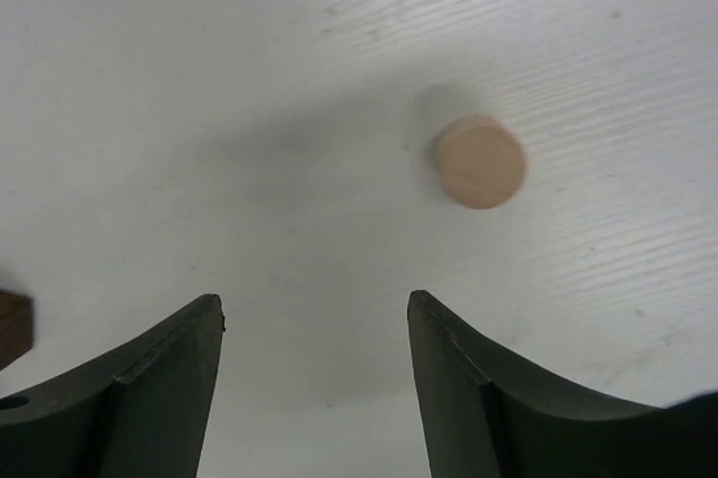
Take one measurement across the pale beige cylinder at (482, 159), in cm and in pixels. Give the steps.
Physical size: about 2.8 cm
Edges: (440, 181), (518, 142)
Size in pixels = sqrt((518 - 440)^2 + (181 - 142)^2) = 87 px
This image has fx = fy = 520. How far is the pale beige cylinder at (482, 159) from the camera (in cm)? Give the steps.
Depth = focal length * physical size / size in pixels = 520 * 2.8 / 87 = 16.7 cm
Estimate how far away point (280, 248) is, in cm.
22.9
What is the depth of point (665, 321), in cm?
21.6
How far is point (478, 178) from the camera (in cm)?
17.6
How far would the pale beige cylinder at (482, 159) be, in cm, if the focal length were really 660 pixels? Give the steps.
Depth = focal length * physical size / size in pixels = 660 * 2.8 / 87 = 21.2 cm
